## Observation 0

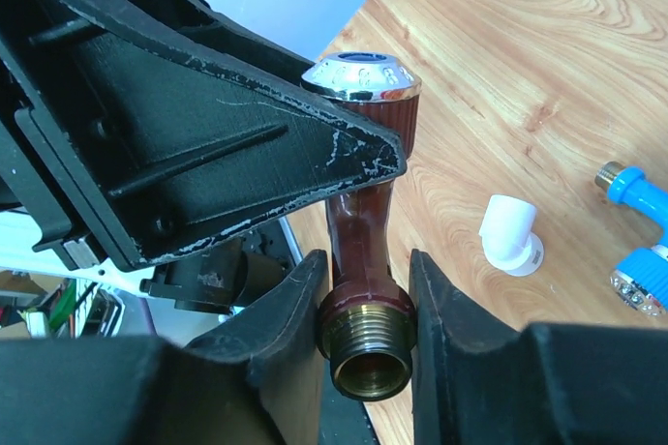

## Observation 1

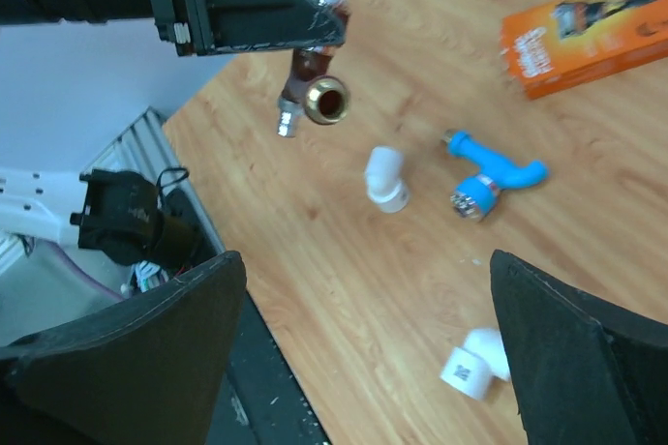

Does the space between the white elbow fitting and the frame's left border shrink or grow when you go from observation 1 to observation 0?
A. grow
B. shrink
A
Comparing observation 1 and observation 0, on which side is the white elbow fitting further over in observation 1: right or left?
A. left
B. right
A
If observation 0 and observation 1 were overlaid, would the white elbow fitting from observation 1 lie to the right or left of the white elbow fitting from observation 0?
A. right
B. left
B
